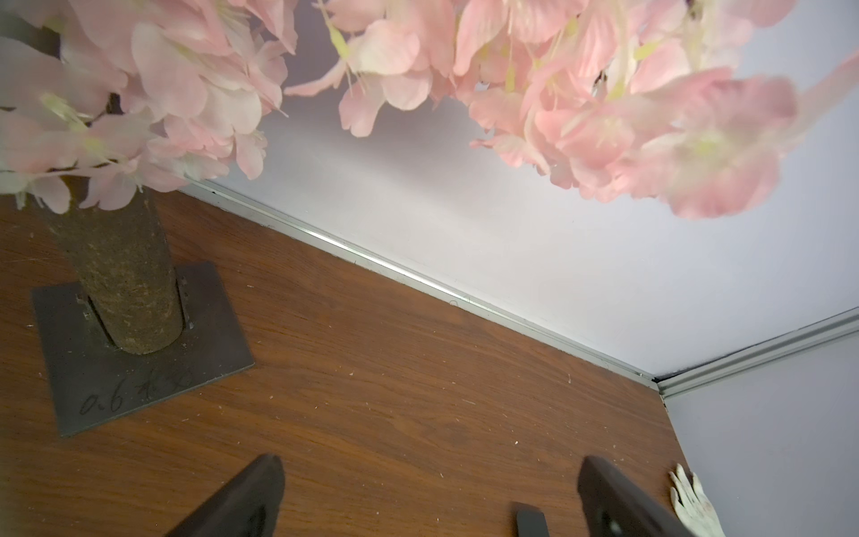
The tree trunk at pixel (x=112, y=243) is to the right of the end effector, true?
no
The dark square metal plate at pixel (x=105, y=383) is to the right of the end effector, true?
no
Up or down in the image to point at the tree trunk at pixel (x=112, y=243)?
up
How far ahead of your fingertips is the dark square metal plate at pixel (x=105, y=383), counting only the way the gripper faces? In centimeters, please.
13.8
